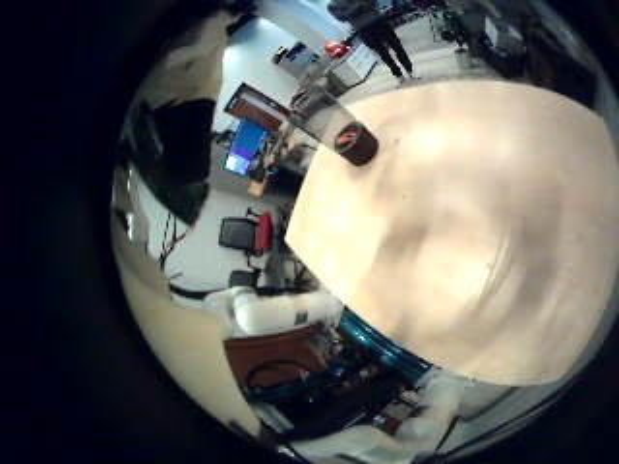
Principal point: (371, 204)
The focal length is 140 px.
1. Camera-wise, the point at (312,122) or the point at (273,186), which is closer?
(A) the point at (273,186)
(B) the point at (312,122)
(B)
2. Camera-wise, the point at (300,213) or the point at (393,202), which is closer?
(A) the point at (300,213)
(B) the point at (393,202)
(B)
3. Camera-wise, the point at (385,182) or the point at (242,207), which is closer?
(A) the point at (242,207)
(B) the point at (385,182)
(B)
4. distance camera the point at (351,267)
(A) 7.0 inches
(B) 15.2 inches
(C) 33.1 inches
(B)
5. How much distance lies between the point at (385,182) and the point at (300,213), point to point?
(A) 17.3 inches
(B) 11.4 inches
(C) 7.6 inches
(A)
